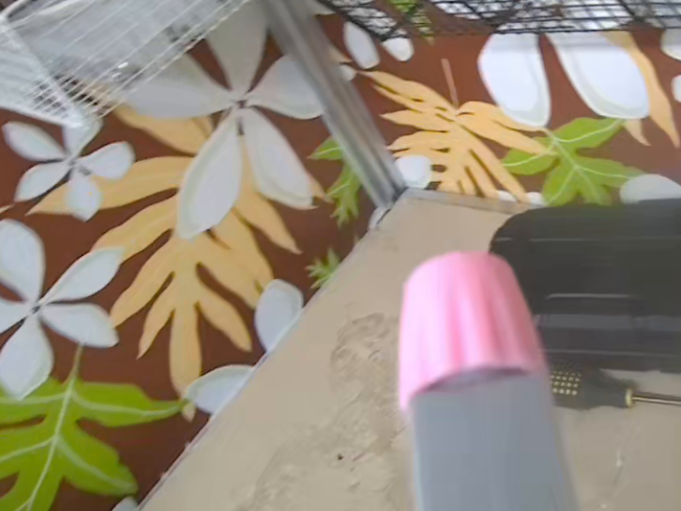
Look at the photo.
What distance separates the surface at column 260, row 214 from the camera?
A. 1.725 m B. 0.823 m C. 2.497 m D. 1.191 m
B. 0.823 m

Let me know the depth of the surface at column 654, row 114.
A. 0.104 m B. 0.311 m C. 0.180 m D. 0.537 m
D. 0.537 m

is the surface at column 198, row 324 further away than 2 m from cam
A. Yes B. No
B. No

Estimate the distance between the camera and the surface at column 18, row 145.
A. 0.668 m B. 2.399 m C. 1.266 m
A. 0.668 m

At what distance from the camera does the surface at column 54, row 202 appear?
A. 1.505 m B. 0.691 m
B. 0.691 m

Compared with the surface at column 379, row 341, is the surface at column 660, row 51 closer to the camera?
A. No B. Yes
B. Yes

